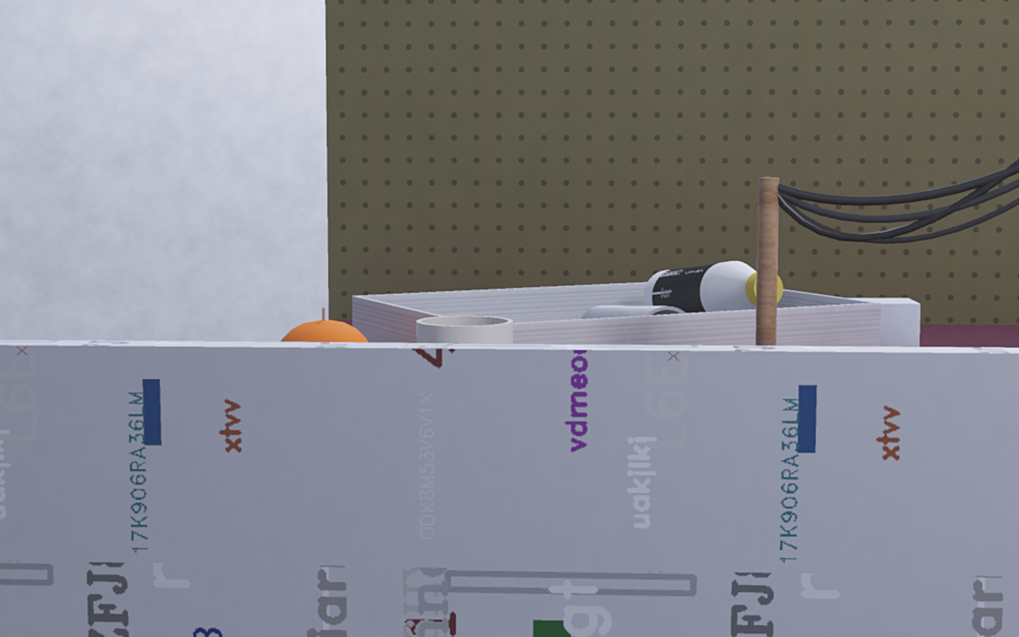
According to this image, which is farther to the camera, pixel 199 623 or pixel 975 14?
pixel 975 14

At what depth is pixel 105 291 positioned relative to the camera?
3.56 meters

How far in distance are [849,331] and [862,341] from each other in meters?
0.02

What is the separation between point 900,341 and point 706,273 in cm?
22.7

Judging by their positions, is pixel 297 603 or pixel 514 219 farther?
pixel 514 219

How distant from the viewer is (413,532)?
0.81 metres

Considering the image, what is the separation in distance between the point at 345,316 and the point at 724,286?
0.65m

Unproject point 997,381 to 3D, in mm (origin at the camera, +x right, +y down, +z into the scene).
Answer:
(227, 29, 790)

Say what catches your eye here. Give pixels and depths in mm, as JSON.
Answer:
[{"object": "bottle", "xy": [706, 288], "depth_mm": 1475}]

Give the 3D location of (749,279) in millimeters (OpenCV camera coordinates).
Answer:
(204, -33, 1442)

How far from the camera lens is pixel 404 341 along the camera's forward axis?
141.0cm

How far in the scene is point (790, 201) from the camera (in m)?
1.20

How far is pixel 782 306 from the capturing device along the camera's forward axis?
1.57m

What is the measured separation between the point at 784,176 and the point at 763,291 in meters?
0.77

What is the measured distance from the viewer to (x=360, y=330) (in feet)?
4.91

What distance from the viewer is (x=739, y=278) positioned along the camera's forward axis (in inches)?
57.32

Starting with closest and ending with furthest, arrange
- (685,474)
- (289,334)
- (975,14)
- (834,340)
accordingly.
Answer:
(685,474), (289,334), (834,340), (975,14)

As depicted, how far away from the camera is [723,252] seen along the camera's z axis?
1961mm
